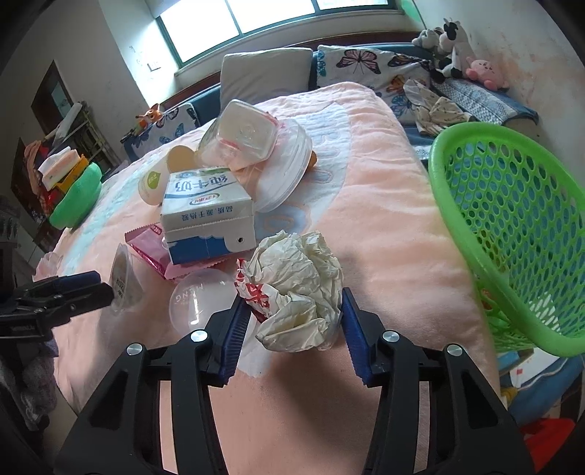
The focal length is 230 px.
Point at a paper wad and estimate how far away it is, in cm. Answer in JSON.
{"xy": [291, 277], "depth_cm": 10.3}
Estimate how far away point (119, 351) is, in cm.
15.0
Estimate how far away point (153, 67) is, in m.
1.199
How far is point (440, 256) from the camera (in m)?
0.126
